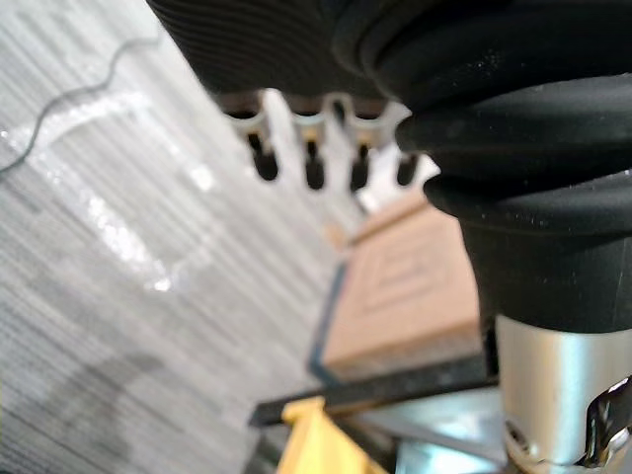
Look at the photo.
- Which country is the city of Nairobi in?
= Nairobi is in Kenya.
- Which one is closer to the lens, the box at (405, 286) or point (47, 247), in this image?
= point (47, 247)
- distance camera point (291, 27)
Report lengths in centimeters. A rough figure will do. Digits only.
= 6
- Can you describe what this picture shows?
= A close-up of a ribbed black sleeve and a silver cylinder, with a blurry brown box, something yellow and a grey striped floor behind them.
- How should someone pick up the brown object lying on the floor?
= With both hands, supporting it underneath.
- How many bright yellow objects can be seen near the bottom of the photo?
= There is one bright yellow object.
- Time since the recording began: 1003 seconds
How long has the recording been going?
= 1003 seconds
